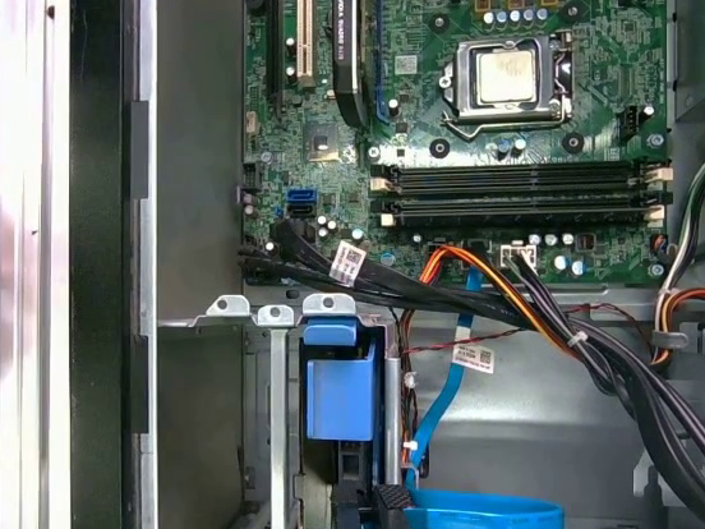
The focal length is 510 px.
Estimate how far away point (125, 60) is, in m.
0.162
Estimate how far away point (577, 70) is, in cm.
28.9
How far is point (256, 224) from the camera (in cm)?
31.6
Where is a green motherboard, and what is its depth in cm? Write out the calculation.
Pixel: (602, 45)
Edges: (245, 142), (667, 142)
Size in the image = 667 − 245 = 422 px
Actual size ≈ 24.5 cm
Depth = focal length × actual size ÷ size in the image = 510 × 24.5 ÷ 422 = 29.6 cm
